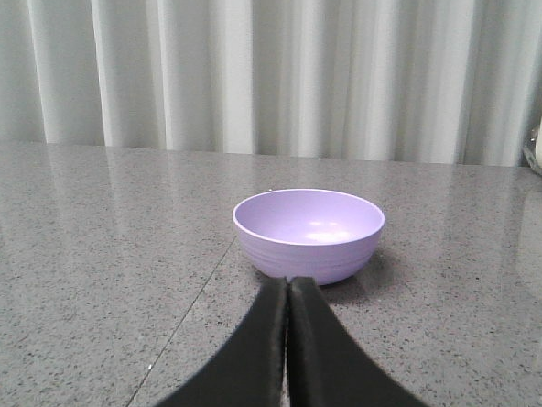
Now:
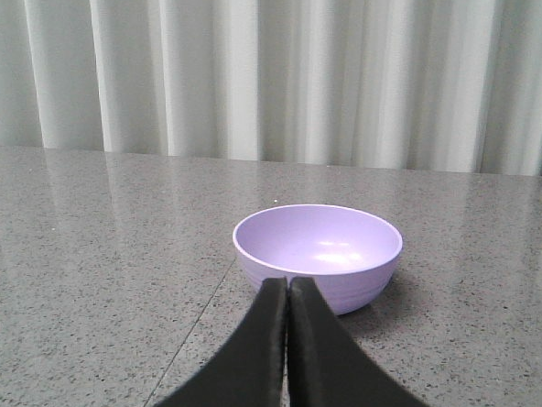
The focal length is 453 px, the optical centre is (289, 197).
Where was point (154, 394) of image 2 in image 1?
[166, 349]
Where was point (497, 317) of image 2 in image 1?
[469, 286]
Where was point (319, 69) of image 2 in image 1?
[311, 66]
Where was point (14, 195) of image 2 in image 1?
[22, 186]
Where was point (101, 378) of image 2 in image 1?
[118, 337]
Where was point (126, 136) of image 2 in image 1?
[126, 131]
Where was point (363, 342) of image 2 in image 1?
[350, 306]
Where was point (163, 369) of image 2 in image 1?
[172, 330]
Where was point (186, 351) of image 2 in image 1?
[192, 315]
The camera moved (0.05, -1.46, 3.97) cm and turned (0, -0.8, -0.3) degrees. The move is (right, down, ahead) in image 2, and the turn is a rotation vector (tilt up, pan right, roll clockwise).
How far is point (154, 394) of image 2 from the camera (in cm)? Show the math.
In image 1: (166, 349)
Lens distortion: small
With the camera's turn undone = (166, 349) rotated by (0, 0.8, 0.3) degrees = (172, 348)
Parallax in y = 348 − 394 = -46 px
Pixels from centre = 348 − 197 = 151 px
Depth = (focal length × move down − pixels from centre × move ahead) / parallax = (453 × (-1.46) − 151 × 3.97) / (-46) = (-661.38 − 599.47) / (-46) = -1260.85 / (-46) = 27.4 cm
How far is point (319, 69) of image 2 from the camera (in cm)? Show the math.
In image 1: (311, 66)
Lens distortion: small
With the camera's turn undone = (311, 66) rotated by (0, 0.8, 0.3) degrees = (318, 66)
Parallax in y = 66 − 69 = -3 px, too small to triangulate
Estimated depth ≈ 74.6 cm
